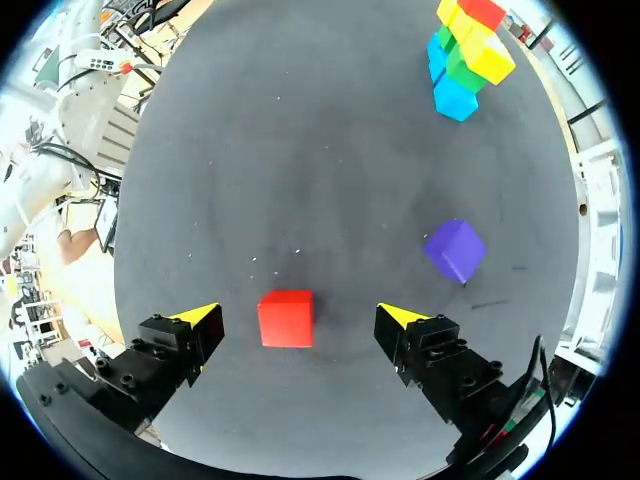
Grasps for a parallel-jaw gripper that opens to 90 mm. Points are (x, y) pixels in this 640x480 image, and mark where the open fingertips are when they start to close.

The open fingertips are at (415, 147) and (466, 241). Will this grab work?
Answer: No

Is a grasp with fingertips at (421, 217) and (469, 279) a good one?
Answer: Yes

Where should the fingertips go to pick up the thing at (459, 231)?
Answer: [[410, 276], [478, 226]]

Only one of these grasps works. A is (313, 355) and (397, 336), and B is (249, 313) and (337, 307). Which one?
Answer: B

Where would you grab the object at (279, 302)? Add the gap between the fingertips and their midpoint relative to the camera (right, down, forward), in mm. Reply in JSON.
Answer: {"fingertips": [[254, 312], [330, 312]], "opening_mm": 52, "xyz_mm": [-10, 53, 135]}

